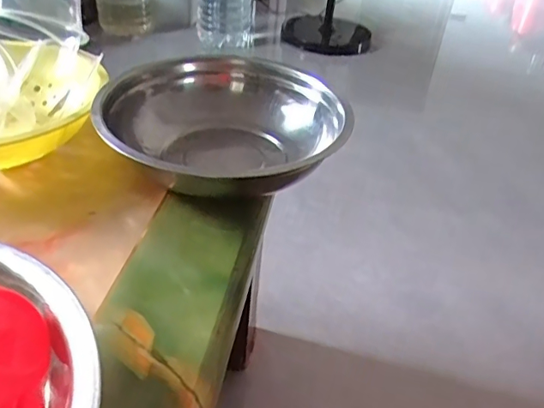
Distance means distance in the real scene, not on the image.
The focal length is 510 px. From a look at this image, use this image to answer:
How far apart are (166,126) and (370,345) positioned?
67.6 cm

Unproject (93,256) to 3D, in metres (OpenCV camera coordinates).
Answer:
(-0.152, 0.045, 0.434)

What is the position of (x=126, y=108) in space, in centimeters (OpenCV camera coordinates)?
(-14.6, -9.6, 51.1)

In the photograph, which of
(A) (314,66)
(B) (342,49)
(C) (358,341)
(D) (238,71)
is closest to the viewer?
(D) (238,71)

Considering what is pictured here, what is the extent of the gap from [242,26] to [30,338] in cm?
199.9

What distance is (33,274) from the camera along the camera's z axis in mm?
327

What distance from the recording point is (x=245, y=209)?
498mm

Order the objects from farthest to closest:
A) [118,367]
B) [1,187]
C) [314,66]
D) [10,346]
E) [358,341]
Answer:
1. [314,66]
2. [358,341]
3. [1,187]
4. [118,367]
5. [10,346]

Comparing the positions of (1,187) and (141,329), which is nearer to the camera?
(141,329)

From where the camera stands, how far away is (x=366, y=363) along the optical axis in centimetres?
93.1

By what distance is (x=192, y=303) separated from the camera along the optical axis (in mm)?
403

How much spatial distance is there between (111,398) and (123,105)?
289 mm

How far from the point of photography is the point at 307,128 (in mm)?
583

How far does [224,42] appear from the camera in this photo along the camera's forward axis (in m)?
1.994

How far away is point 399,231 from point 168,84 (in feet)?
3.666

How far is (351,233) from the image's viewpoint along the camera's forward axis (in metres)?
1.427

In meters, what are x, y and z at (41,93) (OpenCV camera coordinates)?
(-0.283, -0.135, 0.624)

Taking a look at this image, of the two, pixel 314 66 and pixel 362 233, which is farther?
pixel 314 66

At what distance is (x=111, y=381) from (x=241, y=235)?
0.176 metres

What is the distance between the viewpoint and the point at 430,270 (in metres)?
1.635

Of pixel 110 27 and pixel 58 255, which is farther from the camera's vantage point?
pixel 110 27

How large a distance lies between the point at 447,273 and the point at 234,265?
1390 mm

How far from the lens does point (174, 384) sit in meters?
0.345
